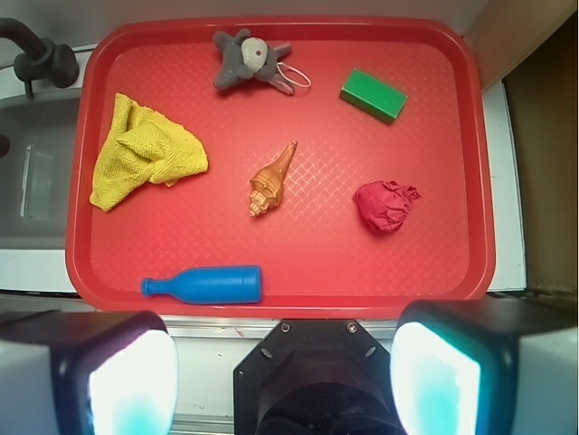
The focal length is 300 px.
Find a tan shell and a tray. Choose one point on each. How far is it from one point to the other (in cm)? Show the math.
Tan shell: at (270, 179), depth: about 29.4 cm
Tray: at (90, 271), depth: about 30.5 cm
Difference in the image plane: about 21.2 cm
Depth difference = 30.5 - 29.4 = 1.1 cm
Distance = sqrt(difference in the image plane^2 + depth difference^2) = sqrt(21.2^2 + 1.1^2) = 21.2 cm
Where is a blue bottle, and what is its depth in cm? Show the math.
Position in the image: (207, 284)
Edge pixels: (200, 269), (202, 304)
Apparent size = sqrt((202 - 200)^2 + (304 - 269)^2) = 35 px
True size: about 3.3 cm
Distance = focal length * true size / apparent size = 300 * 3.3 / 35 = 28.3 cm
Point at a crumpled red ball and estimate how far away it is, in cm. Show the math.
Position in the image: (386, 205)
Edge pixels: (359, 187), (405, 217)
Apparent size = sqrt((405 - 359)^2 + (217 - 187)^2) = 55 px
True size: about 5.2 cm
Distance = focal length * true size / apparent size = 300 * 5.2 / 55 = 28.4 cm
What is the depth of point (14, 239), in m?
0.328
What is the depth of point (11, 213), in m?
0.331
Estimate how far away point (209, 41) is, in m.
0.330
